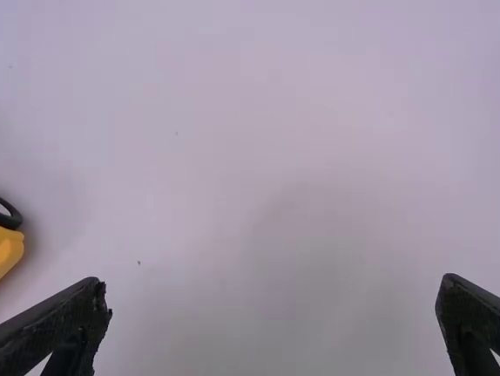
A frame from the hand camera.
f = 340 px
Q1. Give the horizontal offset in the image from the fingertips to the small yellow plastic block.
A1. Estimate: 10.3 cm left.

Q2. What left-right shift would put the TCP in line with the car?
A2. 10.7 cm left, more or less.

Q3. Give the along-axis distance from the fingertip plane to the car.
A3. 4.4 cm.

